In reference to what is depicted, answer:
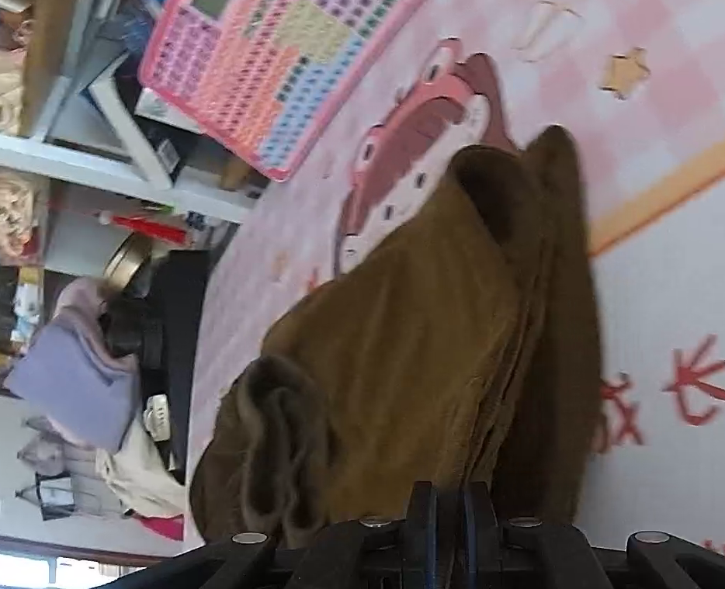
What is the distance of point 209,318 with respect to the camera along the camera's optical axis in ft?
2.68

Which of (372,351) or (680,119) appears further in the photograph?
(372,351)

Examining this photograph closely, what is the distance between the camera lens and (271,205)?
2.176 feet

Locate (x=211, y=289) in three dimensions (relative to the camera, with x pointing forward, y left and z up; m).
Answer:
(0.860, 0.229, 0.011)

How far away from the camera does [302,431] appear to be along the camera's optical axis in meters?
0.35

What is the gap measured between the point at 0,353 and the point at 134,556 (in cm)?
122.5

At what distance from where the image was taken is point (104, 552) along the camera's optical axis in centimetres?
249.6

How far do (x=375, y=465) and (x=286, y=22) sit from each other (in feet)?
1.33

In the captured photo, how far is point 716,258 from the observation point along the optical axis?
0.533ft

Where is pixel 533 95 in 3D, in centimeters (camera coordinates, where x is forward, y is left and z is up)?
(27.4, -8.3, 10.3)

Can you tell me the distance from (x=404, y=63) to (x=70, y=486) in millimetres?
2789

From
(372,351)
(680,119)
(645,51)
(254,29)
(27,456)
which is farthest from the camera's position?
(27,456)

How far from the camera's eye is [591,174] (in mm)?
225

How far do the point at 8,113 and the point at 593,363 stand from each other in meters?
0.70

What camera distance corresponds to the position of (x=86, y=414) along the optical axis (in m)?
0.85

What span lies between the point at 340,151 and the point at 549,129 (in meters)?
0.28

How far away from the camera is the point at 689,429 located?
0.16 m

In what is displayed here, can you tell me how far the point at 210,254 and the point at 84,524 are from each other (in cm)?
226.9

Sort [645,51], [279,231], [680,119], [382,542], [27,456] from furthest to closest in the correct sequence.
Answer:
[27,456] > [279,231] > [645,51] > [680,119] > [382,542]

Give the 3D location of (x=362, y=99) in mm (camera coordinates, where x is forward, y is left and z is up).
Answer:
(489, 4, 170)

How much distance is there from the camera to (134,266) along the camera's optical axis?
37.60 inches

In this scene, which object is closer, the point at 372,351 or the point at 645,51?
the point at 645,51
